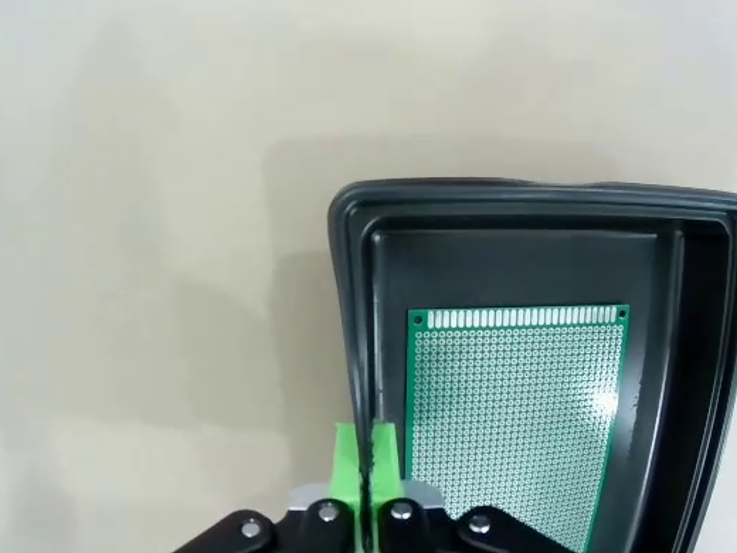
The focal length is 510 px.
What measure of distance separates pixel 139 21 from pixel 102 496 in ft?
0.567

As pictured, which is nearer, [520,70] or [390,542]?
[390,542]

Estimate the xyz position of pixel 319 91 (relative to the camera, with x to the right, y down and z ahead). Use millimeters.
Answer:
(-15, -57, 149)

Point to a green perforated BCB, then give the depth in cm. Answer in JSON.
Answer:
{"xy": [518, 427], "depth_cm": 17.0}

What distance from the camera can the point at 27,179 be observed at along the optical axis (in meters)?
0.147

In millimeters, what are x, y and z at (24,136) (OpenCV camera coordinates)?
(-119, -50, 144)

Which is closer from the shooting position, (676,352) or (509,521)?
(509,521)

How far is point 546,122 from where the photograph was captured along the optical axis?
0.508ft

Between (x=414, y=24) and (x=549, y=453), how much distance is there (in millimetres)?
155

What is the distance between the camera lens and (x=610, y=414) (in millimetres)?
172

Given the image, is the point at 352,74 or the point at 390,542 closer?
the point at 390,542

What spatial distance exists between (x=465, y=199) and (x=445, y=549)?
8.4 cm

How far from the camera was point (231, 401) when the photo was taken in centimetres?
16.3

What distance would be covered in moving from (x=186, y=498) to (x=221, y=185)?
113mm

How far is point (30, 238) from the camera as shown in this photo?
15.0 cm

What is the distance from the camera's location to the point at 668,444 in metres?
0.170

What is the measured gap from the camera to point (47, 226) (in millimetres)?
150

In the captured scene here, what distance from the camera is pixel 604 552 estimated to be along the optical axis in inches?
7.21
